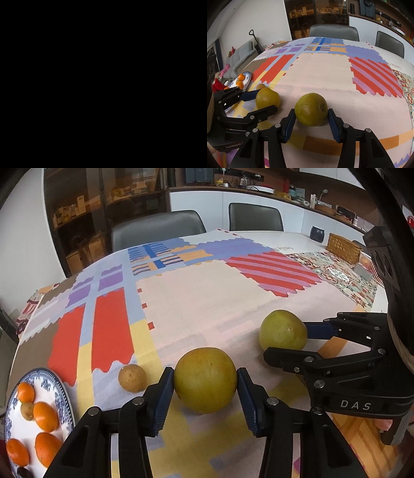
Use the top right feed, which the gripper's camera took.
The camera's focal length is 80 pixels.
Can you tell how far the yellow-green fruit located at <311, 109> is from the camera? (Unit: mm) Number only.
92
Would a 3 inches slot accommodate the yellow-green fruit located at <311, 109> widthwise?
yes
